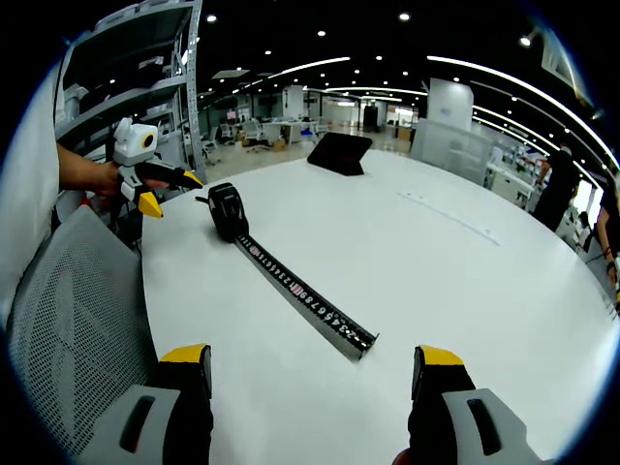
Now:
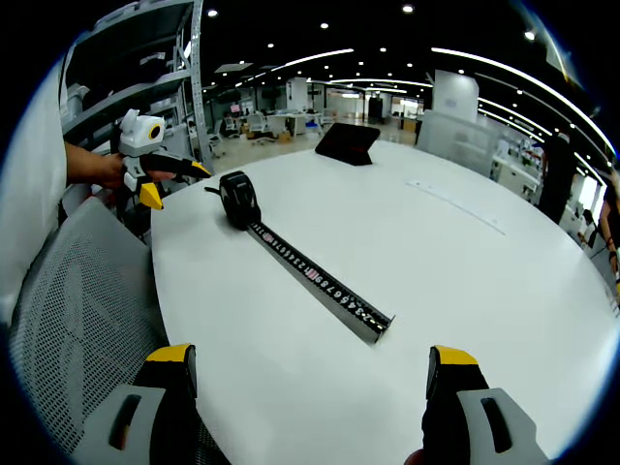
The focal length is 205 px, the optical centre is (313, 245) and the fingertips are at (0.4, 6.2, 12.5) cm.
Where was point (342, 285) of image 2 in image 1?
[326, 301]
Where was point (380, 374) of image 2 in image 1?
[363, 390]
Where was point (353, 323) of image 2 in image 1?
[336, 340]
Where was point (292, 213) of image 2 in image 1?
[279, 225]
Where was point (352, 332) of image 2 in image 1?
[335, 349]
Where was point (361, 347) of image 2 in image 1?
[345, 363]
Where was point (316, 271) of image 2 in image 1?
[301, 287]
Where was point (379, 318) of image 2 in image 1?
[363, 335]
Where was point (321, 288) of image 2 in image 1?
[305, 304]
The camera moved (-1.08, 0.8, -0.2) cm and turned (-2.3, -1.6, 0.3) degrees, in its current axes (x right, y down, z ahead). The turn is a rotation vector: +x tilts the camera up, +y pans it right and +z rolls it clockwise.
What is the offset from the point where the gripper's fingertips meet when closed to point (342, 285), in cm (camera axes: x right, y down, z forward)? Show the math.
Match in image 1: (326, 301)
Lens distortion: small
Without the rotation = (326, 301) rotated by (2.3, 1.6, -0.3) degrees = (332, 292)
Shift in x = 332 − 342 = -10 px
Pixels from centre = 332 − 313 = 19 px
Depth = (focal length × move right − pixels from centre × move ahead) ÷ shift = (205 × (-1.08) − 19 × (-0.2)) ÷ (-10) = (-221.4 − (-3.8)) ÷ (-10) = -217.6 ÷ (-10) = 21.8 cm
Right of the camera = (x − centre x) × depth ÷ focal length = (342 − 313) × 21.8 ÷ 205 = 3.1 cm
Down from the camera = (y − centre y) × depth ÷ focal length = (285 − 245) × 21.8 ÷ 205 = 4.3 cm
Offset = (right, down, depth) − fingertips = (3.1, 4.3, 21.8) − (0.4, 6.2, 12.5) = (2.7, -1.9, 9.3) cm
Between the fingers? no
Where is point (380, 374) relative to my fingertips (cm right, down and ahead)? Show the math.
Match in image 1: (363, 390)
Lens distortion: too large to triangulate
Depth by eye ≈ 15.0 cm
Right of the camera ≈ 5.9 cm
Down from the camera ≈ 11.5 cm
Offset = (right, down, depth) − fingertips = (5.9, 11.5, 15.0) − (0.4, 6.2, 12.5) = (5.5, 5.3, 2.5) cm
Between the fingers? no
